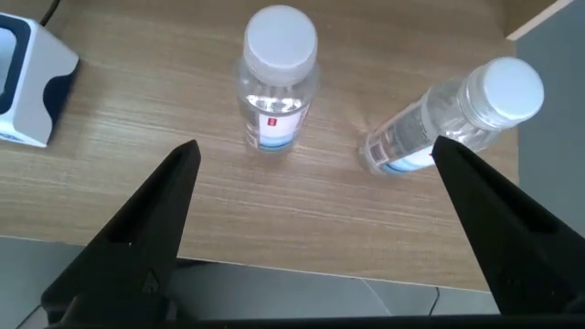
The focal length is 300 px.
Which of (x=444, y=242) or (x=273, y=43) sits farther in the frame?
(x=444, y=242)

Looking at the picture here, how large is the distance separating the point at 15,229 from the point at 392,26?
1.601ft

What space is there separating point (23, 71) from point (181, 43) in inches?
5.93

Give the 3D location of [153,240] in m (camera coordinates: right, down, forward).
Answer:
(-0.038, 0.022, 0.082)

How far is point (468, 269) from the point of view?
0.342m

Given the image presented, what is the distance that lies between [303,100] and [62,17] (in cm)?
32.3

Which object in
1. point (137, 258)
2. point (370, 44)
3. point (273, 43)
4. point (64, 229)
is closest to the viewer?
point (137, 258)

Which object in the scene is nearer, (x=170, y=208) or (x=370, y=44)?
(x=170, y=208)

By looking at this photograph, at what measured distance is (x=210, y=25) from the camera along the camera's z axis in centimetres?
35.0

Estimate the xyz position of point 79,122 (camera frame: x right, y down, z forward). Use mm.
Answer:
(-230, -44, 322)

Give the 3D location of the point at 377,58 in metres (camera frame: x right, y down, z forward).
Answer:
(0.111, -0.135, 0.383)

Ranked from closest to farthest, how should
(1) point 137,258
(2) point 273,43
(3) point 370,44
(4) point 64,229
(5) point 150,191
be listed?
(1) point 137,258 < (5) point 150,191 < (2) point 273,43 < (4) point 64,229 < (3) point 370,44

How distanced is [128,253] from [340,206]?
0.290 m

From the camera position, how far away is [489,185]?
0.308 ft

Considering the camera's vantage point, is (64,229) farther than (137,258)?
Yes

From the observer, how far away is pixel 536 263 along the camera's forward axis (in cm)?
7.1

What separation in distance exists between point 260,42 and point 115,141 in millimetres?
233

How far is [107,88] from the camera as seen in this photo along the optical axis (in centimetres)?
33.0

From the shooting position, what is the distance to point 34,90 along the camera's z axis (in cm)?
28.7

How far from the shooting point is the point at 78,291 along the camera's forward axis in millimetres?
64

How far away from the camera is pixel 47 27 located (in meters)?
0.338

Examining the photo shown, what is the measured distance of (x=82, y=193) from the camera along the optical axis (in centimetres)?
31.0

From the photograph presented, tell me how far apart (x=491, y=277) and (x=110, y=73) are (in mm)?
384
